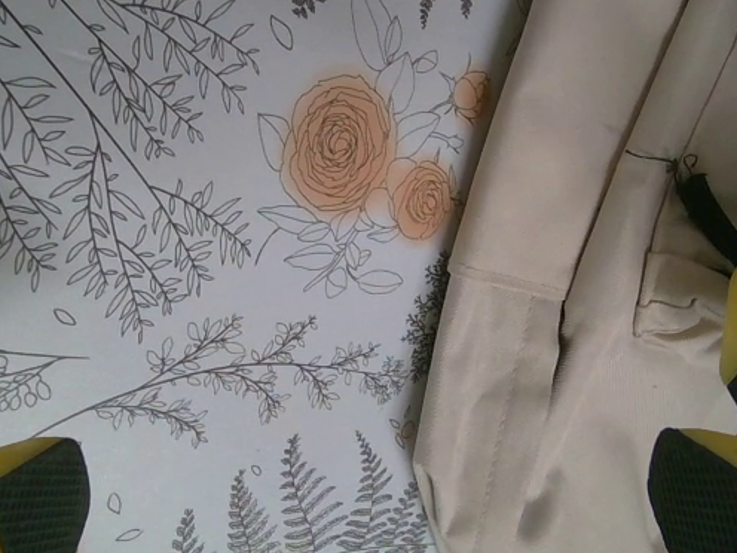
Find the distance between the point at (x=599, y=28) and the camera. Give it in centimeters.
19.0 cm, roughly.
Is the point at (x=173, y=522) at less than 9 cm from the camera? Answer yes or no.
No
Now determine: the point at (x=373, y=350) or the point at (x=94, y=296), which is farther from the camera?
It's the point at (x=373, y=350).
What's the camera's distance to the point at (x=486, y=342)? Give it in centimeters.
The camera is 21.2 cm from the point at (x=486, y=342).
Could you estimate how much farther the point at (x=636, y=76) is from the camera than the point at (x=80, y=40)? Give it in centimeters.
9.3 cm farther.
